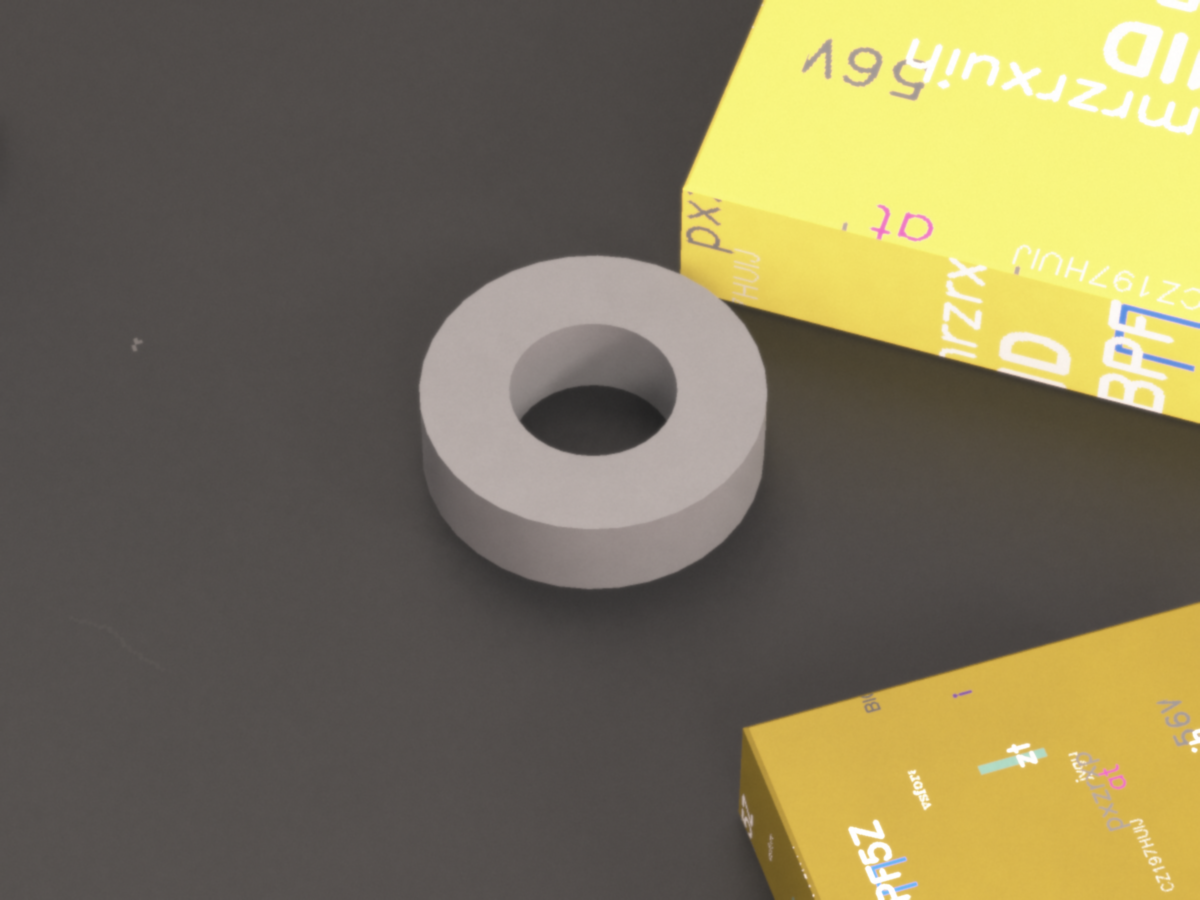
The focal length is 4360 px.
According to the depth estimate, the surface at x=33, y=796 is 79.5 cm from the camera.
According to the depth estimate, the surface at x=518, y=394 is 84.1 cm from the camera.
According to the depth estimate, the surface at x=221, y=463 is 84.2 cm from the camera.
